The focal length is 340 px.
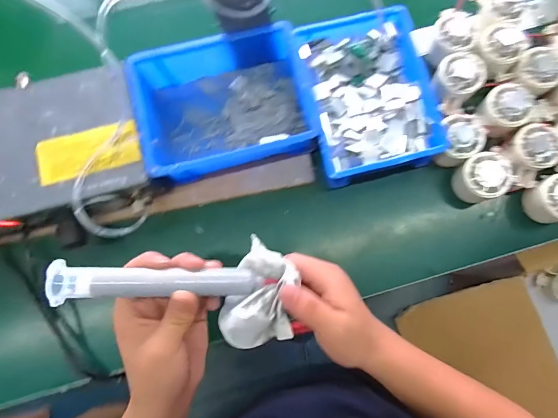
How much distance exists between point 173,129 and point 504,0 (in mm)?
465

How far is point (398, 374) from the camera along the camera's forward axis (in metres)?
0.359

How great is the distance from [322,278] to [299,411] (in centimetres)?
19.9

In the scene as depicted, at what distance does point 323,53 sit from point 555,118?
315mm

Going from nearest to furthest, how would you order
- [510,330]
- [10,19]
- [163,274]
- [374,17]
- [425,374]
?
[163,274] < [425,374] < [374,17] < [510,330] < [10,19]

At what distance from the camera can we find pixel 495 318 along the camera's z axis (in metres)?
0.465

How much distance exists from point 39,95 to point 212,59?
0.195m

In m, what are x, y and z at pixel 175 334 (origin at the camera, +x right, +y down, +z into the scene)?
(-0.088, 0.111, 0.323)

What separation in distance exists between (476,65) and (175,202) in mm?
419

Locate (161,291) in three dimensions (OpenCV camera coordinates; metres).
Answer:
(-0.102, 0.074, 0.331)

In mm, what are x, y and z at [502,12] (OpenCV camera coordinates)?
(293, -258, 408)

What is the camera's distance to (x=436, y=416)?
14.41 inches

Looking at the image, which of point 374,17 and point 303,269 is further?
point 374,17

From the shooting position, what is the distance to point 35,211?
414 millimetres

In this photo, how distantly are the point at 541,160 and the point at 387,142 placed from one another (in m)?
0.189

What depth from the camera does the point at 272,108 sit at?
1.429ft

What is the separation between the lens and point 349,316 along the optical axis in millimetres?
302

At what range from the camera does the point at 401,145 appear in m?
0.392

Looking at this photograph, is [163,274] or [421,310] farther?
[421,310]

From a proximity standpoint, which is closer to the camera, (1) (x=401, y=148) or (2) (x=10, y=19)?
(1) (x=401, y=148)

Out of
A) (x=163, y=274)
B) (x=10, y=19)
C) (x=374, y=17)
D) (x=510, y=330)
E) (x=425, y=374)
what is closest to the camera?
(x=163, y=274)

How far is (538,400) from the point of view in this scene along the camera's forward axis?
0.439 meters

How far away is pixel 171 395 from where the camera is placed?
1.112 ft
